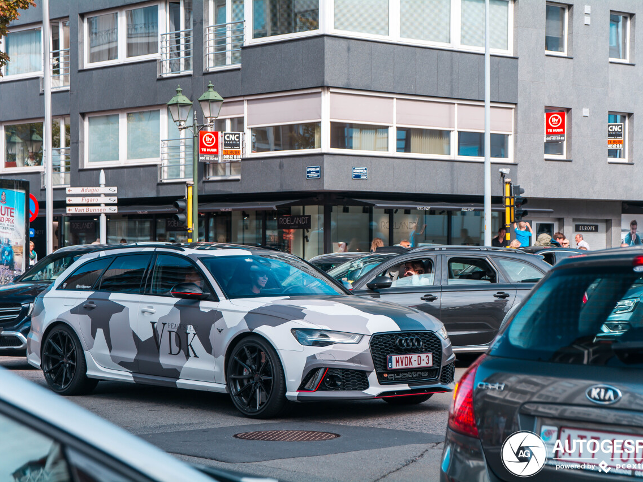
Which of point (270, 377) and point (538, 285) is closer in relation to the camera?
point (538, 285)

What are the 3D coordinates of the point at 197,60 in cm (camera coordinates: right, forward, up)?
(-392, 2760, 571)

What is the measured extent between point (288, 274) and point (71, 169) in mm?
23858

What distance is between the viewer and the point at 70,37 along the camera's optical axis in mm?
30862

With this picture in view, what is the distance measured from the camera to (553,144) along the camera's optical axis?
29272 mm

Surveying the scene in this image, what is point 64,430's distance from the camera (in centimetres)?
157

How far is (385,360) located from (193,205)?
514 inches

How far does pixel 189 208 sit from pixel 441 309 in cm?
1033

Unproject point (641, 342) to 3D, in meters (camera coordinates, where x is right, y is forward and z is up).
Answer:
(1.17, 3.21, -0.37)

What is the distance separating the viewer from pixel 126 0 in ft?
95.6

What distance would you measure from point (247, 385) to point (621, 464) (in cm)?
503

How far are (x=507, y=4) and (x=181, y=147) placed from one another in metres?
11.4

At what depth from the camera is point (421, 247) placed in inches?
465

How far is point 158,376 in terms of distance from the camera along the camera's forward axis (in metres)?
8.43

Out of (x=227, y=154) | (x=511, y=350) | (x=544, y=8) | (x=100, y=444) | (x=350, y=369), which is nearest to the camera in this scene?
(x=100, y=444)

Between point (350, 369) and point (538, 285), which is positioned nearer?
point (538, 285)

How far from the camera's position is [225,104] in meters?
26.8

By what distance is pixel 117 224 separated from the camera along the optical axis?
30.9 metres

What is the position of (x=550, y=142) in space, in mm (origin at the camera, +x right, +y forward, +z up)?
(7563, 28880, 3268)

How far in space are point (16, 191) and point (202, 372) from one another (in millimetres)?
12611

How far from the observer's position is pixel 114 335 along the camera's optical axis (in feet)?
29.0

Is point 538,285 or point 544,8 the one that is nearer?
point 538,285

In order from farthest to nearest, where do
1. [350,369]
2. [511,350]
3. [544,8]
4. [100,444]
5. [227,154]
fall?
[544,8]
[227,154]
[350,369]
[511,350]
[100,444]
